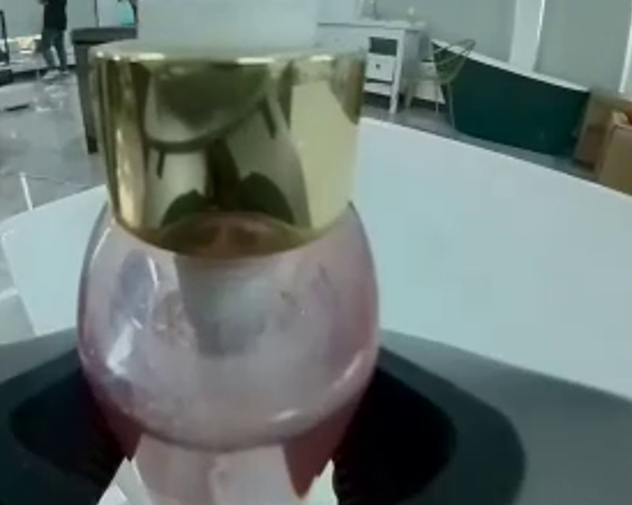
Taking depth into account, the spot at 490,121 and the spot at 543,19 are 3.9 feet apart.
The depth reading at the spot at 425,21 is 9.7 feet.
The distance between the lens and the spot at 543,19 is 8.2 feet.
